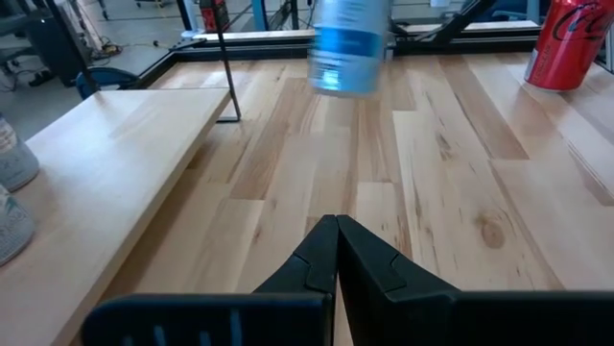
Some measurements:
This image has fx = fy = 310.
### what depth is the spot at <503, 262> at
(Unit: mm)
230mm

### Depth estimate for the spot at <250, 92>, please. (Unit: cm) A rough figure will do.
49cm

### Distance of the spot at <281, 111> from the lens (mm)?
435mm

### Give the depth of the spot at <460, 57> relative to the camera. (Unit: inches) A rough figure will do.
21in

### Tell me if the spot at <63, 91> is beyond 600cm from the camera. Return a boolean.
False

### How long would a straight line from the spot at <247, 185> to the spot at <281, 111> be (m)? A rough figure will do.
0.16m

